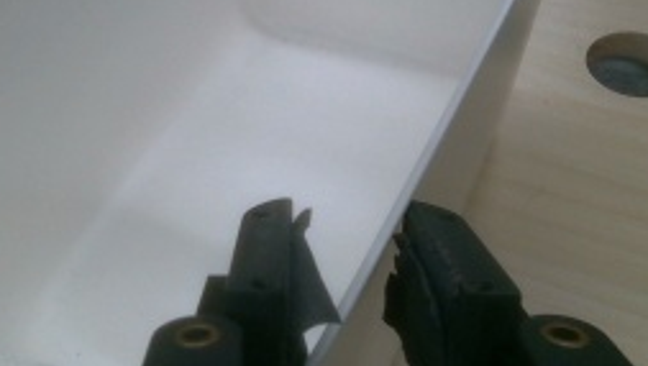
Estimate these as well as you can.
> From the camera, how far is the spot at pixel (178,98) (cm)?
about 30.9 cm
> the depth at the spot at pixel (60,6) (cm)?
about 24.5 cm
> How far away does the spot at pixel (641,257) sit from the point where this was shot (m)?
about 0.251 m
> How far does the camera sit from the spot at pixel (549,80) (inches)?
about 12.2 in
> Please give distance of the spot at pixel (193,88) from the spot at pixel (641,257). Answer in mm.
about 240 mm
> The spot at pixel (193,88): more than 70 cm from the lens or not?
no
